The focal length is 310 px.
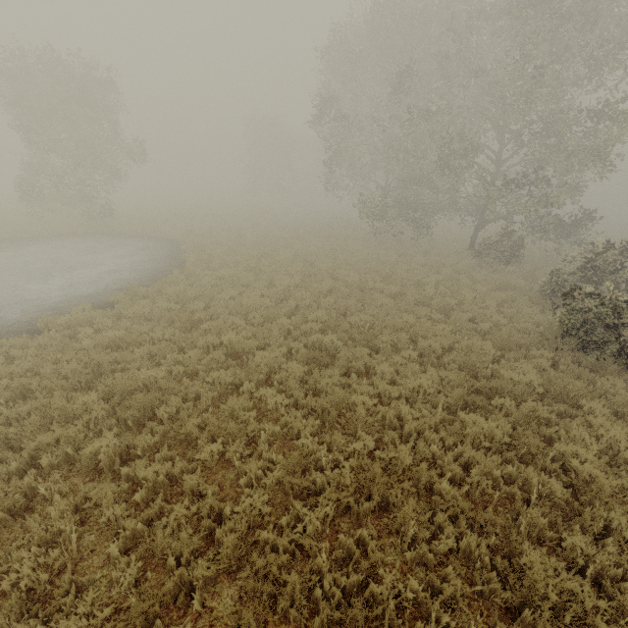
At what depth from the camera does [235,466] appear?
564 cm

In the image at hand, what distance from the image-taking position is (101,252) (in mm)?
18969

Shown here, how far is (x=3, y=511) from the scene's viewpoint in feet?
14.8

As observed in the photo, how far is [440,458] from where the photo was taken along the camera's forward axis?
19.2ft

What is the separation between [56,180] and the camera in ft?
69.4

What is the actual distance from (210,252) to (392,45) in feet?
57.5

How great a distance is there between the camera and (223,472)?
553 centimetres

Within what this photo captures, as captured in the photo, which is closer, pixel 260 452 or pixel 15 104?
pixel 260 452

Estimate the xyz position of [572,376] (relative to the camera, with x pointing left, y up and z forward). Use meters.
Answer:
(-6.90, -1.66, 8.38)

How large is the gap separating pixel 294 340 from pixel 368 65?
27404 mm

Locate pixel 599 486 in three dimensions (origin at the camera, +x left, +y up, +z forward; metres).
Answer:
(-4.57, -2.76, 5.04)

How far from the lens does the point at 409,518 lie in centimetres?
445

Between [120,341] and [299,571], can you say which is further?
[120,341]

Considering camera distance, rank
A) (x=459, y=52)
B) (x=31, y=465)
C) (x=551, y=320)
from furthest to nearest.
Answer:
(x=459, y=52) → (x=551, y=320) → (x=31, y=465)

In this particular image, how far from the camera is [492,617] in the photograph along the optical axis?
3.79 m

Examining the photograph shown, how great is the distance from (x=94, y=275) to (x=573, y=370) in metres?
19.2

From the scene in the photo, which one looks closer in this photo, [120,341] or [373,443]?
[373,443]

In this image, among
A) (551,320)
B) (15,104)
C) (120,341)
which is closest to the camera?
(120,341)

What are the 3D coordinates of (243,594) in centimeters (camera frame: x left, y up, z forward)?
(88, -353, 396)

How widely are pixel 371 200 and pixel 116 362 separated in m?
19.8

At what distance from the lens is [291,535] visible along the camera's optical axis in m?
4.43
